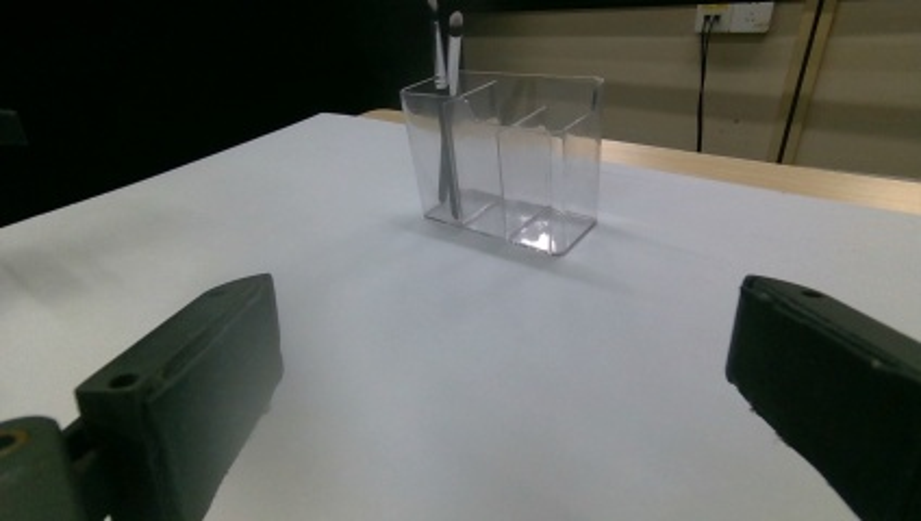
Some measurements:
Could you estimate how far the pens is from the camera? The pens sit about 12.2 inches away.
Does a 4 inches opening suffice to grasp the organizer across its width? No
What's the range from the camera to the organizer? Estimated at 11.6 inches.
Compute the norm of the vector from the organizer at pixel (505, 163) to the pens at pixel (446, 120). roughly 2.0 inches
